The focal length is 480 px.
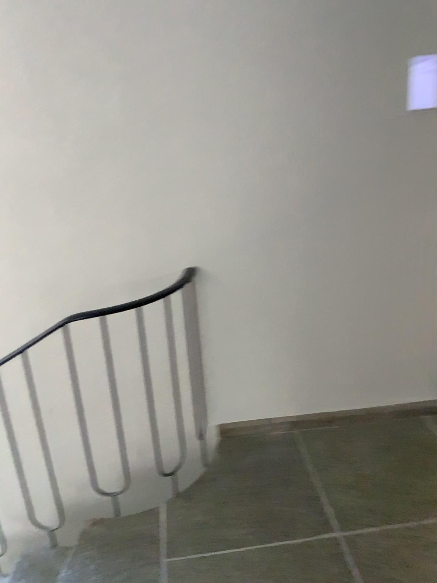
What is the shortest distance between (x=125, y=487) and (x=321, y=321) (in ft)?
4.09

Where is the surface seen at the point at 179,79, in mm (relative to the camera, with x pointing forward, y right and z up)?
(1921, -150, 817)

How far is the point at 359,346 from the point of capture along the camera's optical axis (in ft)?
7.82

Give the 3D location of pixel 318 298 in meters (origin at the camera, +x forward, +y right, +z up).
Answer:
(2.29, 0.48, -0.06)

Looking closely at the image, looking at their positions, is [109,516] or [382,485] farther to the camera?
[109,516]

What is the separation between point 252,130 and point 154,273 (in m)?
0.75

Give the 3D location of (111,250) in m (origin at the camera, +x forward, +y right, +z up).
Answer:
(2.12, -0.47, 0.15)

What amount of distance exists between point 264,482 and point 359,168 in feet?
4.73

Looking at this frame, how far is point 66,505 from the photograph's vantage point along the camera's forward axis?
94.0 inches

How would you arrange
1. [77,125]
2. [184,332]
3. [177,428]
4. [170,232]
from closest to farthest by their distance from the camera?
[77,125] < [170,232] < [184,332] < [177,428]

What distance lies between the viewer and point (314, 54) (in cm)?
194

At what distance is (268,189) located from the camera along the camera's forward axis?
210 centimetres

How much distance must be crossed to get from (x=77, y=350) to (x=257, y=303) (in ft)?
2.86

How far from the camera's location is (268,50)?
1920 millimetres

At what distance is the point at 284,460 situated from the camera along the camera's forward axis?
225 centimetres

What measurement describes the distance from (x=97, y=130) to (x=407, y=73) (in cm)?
130

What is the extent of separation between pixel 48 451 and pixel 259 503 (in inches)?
42.6

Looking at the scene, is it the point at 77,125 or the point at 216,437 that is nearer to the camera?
the point at 77,125

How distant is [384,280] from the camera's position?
229cm

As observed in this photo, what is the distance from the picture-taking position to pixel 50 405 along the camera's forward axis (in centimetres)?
235

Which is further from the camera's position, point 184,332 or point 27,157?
point 184,332

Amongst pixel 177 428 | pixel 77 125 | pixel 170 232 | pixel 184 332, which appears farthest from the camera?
pixel 177 428

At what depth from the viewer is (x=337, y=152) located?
2078 millimetres
